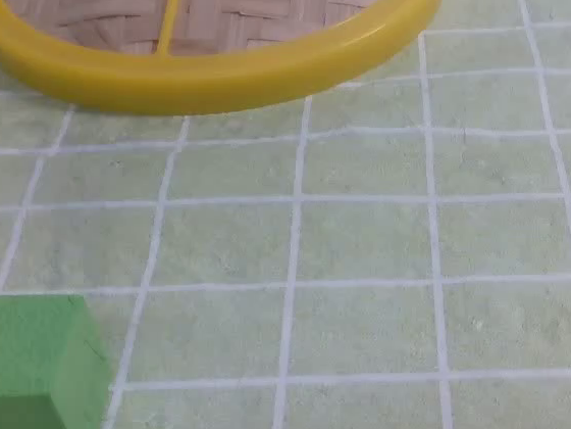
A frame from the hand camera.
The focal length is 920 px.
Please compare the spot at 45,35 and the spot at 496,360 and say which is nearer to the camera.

The spot at 496,360

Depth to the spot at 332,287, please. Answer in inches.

11.8 inches

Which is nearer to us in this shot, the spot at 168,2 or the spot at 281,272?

The spot at 281,272

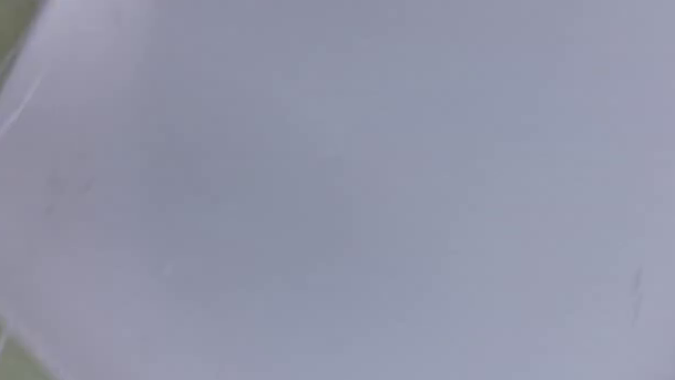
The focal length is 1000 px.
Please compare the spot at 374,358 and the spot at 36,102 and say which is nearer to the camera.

The spot at 374,358

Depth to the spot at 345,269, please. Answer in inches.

11.2 inches

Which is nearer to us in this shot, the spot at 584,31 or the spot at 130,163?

The spot at 584,31

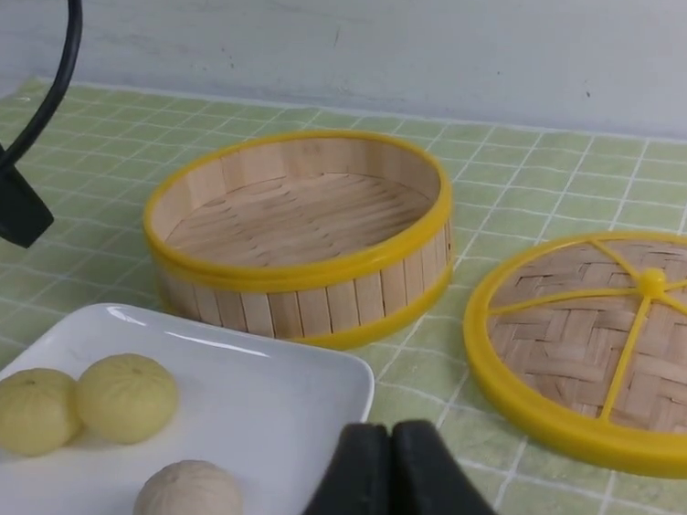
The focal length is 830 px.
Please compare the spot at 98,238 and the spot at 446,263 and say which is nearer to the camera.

The spot at 446,263

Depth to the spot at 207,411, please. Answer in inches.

19.4 inches

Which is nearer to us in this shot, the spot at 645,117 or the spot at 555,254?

The spot at 555,254

